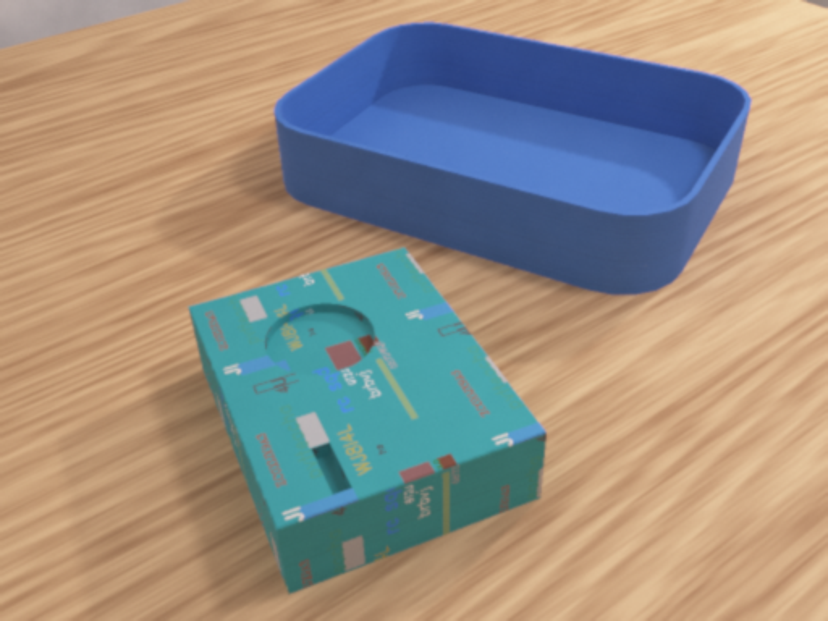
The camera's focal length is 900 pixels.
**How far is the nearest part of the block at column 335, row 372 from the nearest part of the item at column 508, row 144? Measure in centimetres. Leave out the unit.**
5.0

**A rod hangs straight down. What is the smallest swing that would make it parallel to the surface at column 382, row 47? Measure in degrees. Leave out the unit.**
0

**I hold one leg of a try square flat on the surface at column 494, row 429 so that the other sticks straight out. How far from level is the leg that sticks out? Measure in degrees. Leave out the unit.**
90

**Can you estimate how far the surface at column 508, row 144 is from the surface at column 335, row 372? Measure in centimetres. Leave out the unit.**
23.8

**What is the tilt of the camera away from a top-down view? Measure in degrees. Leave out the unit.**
51

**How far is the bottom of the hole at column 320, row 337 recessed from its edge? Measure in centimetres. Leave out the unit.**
0.5

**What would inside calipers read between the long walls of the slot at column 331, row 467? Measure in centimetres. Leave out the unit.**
0.6

